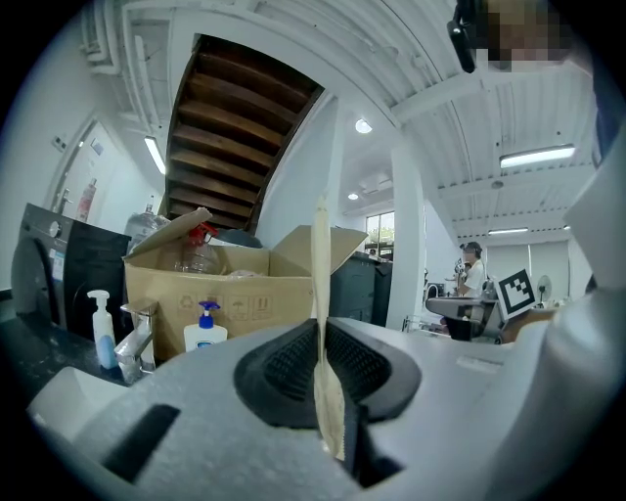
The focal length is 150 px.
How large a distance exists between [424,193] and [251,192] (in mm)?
2770

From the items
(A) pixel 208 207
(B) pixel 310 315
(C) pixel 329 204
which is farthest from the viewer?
(A) pixel 208 207

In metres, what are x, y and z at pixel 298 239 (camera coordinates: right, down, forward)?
(-0.098, -0.050, 0.801)

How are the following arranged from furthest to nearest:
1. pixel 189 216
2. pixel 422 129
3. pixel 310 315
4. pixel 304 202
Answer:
pixel 422 129 → pixel 304 202 → pixel 310 315 → pixel 189 216

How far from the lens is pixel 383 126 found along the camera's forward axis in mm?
1173

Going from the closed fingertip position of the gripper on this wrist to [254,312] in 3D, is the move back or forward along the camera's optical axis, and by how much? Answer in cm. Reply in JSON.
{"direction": "forward", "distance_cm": 23.1}

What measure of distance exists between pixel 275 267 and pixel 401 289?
1044 millimetres

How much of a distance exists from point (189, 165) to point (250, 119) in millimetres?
868

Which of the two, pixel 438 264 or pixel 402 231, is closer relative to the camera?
pixel 402 231

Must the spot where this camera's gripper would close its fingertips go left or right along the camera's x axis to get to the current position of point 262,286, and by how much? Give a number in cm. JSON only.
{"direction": "left", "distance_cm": 14.1}

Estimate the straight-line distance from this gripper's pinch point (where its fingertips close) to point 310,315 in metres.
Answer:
0.36

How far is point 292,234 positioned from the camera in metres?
0.91

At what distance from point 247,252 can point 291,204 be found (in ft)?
1.94

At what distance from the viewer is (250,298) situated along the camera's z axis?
1.092ft

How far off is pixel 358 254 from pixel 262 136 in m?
1.48

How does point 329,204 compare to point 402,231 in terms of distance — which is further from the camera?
point 402,231

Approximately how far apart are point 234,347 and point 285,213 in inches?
51.96

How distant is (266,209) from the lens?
1979mm

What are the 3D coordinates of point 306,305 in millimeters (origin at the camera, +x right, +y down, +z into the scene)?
(-30, 172, 423)

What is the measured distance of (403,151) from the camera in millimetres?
1314

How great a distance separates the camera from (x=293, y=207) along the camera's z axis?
117.0cm

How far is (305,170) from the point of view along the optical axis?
3.717 ft

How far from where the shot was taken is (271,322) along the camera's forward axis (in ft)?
1.21

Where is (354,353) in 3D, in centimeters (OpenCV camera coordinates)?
(2.2, 6.2, 7.5)

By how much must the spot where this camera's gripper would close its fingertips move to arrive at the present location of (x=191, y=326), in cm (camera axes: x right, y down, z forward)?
(-26.8, 10.9, 12.0)

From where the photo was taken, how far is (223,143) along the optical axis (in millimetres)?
1205

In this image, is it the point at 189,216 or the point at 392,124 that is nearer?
the point at 189,216
